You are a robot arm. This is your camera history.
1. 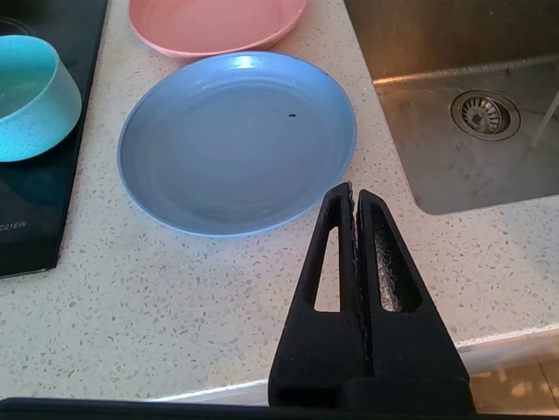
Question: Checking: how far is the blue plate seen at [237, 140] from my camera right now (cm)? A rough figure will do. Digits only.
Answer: 35

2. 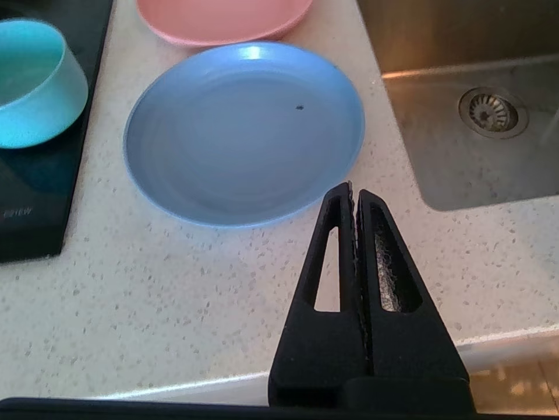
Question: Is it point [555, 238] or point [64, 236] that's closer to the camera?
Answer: point [555, 238]

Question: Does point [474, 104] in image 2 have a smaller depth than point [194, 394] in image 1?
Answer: Nope.

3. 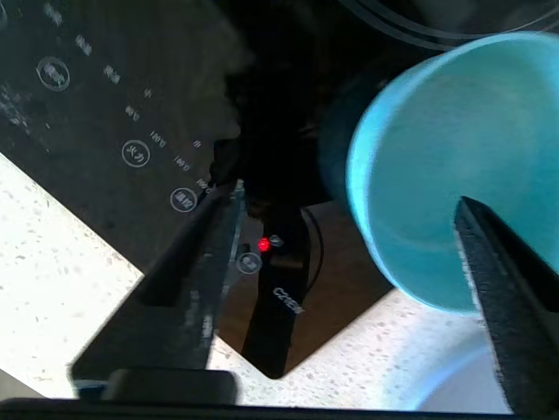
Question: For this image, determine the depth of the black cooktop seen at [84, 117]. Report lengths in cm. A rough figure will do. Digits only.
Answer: 17

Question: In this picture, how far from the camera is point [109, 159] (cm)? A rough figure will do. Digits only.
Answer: 18

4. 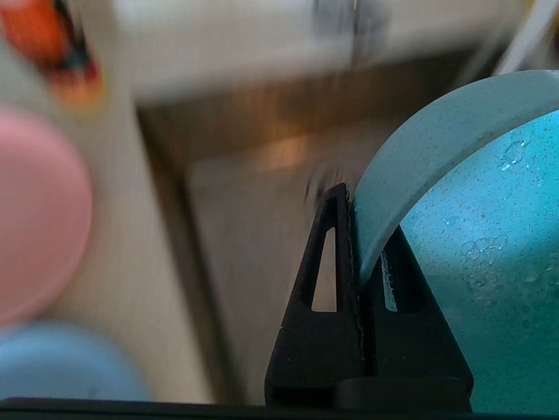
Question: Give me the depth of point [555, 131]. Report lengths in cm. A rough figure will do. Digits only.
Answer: 13

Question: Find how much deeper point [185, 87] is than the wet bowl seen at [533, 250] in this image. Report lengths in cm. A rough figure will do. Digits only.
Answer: 28

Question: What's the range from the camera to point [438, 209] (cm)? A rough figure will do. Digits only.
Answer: 15

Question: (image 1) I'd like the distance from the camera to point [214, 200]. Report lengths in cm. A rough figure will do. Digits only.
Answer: 32

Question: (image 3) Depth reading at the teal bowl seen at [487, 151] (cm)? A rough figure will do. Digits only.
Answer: 18

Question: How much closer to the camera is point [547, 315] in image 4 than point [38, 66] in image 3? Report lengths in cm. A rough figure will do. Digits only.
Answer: 2

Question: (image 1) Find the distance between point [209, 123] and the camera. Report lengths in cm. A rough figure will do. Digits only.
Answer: 36

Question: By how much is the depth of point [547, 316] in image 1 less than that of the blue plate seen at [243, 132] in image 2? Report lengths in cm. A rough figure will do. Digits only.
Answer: 10

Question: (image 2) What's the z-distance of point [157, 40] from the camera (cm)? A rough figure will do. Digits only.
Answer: 42

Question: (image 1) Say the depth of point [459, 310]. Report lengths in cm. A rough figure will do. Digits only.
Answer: 26

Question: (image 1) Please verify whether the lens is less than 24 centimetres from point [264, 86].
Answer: Nope.

